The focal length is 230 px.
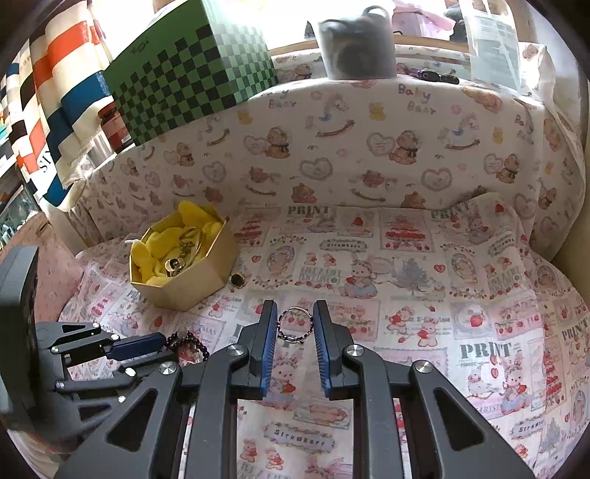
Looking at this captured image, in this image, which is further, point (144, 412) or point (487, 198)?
point (487, 198)

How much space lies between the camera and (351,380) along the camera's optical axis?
66 mm

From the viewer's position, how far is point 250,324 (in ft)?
0.580

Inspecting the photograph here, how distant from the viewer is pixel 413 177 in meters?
0.209

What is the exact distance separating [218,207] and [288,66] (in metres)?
0.232

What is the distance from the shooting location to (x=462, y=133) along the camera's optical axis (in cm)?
15.2

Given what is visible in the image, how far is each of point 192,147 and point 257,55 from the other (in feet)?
0.470

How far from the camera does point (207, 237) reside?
221 millimetres

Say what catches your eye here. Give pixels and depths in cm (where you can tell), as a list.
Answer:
- grey cylinder [356, 44]
- bear-print backrest [350, 147]: 20.6 cm
- small silver beaded ring [294, 326]
- printed cloth [424, 295]: 15.7 cm
- black bead bracelet [188, 341]
- green checkered box [192, 74]: 15.1 cm

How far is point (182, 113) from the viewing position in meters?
0.187

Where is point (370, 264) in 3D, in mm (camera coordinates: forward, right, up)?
(191, 66, -14)

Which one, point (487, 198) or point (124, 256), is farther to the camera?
point (124, 256)

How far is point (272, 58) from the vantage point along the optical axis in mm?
233

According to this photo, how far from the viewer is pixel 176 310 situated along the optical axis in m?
0.199

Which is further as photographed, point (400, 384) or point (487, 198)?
point (487, 198)

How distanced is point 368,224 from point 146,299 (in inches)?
9.77

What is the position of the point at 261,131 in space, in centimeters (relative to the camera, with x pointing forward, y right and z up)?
(21.4, -3.5, 12.4)

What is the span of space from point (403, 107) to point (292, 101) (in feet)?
0.344
